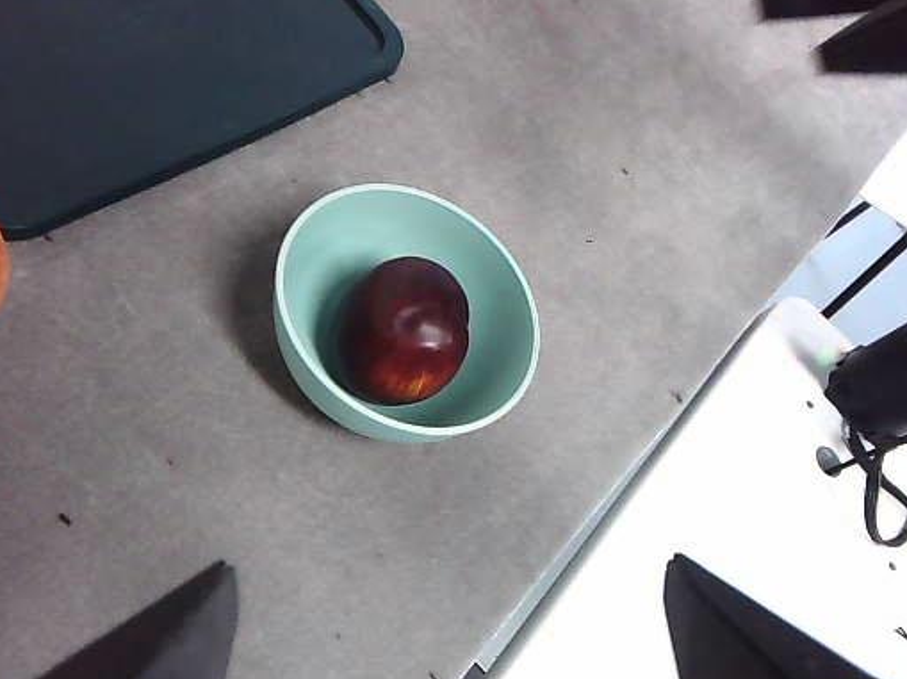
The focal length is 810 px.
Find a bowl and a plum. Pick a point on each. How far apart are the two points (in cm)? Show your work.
Bowl: at (310, 252), depth: about 36.1 cm
Plum: at (403, 330), depth: about 33.9 cm
Gap in the image plane: about 5.6 cm
Depth gap = 36.1 - 33.9 = 2.2 cm
Total distance = sqrt(gap in the image plane^2 + depth gap^2) = sqrt(5.6^2 + 2.2^2) = 6.0 cm
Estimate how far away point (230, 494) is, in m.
0.33
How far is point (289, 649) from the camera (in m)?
0.32
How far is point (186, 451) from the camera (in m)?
0.33
